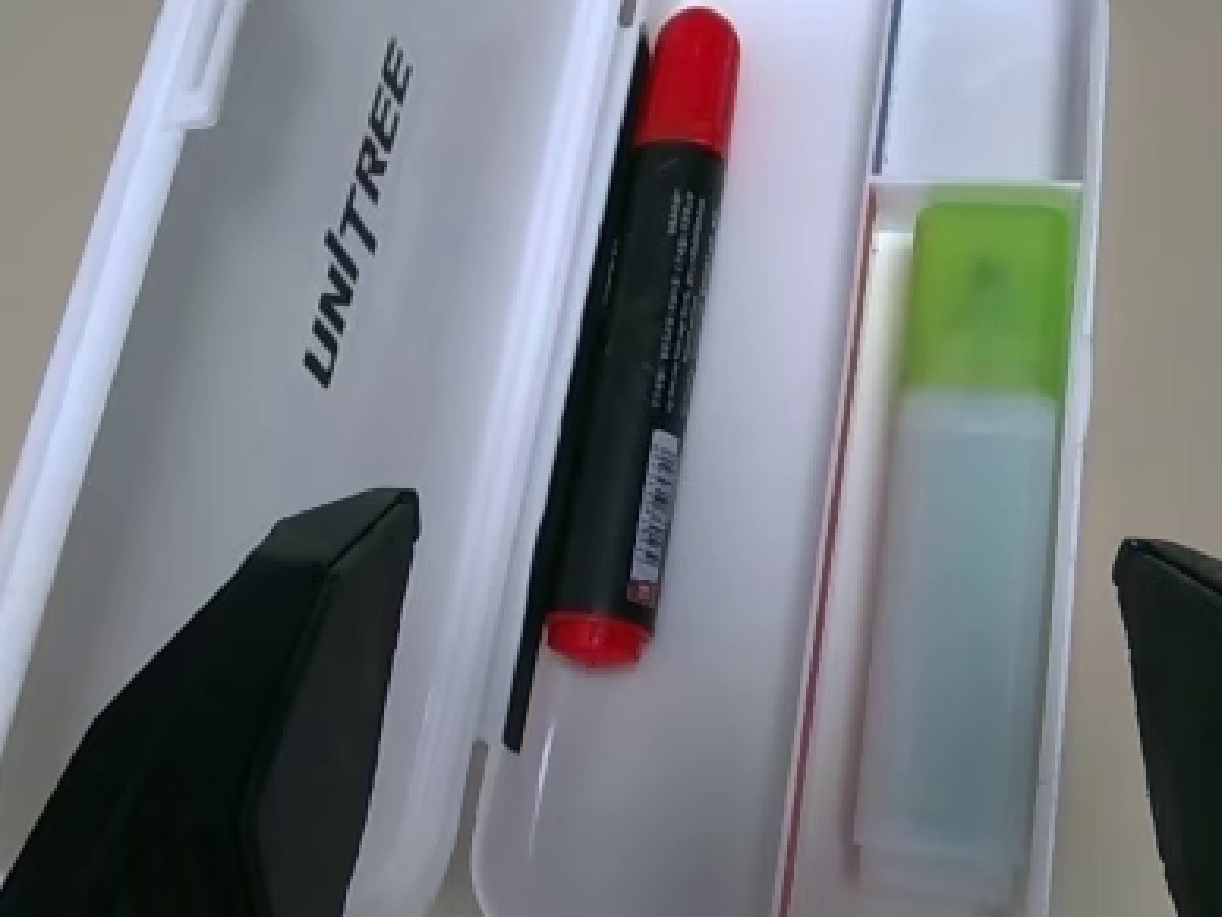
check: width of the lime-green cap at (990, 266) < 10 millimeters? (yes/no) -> No
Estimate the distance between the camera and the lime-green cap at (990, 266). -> ~207 millimeters
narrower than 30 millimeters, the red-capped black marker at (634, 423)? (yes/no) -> Yes
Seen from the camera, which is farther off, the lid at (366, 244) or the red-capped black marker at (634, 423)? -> The red-capped black marker
